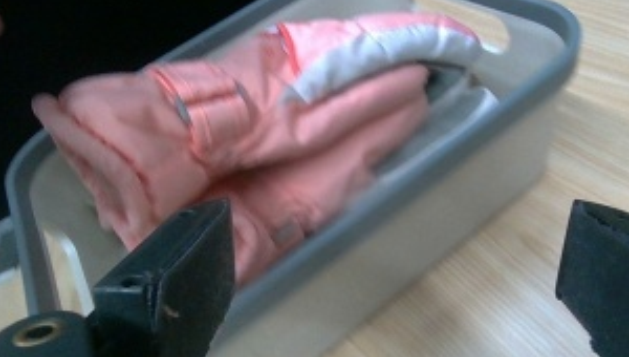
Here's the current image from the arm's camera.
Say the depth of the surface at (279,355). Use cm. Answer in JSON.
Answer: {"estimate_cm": 19.9}
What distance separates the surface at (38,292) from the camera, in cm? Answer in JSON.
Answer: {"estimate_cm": 19.4}
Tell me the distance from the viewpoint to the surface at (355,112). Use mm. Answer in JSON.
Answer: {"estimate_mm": 203}
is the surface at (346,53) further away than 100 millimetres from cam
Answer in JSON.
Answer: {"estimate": true}
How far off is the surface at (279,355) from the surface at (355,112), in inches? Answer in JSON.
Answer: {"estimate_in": 4.4}
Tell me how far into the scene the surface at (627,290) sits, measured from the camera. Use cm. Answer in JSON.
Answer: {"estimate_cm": 6.9}
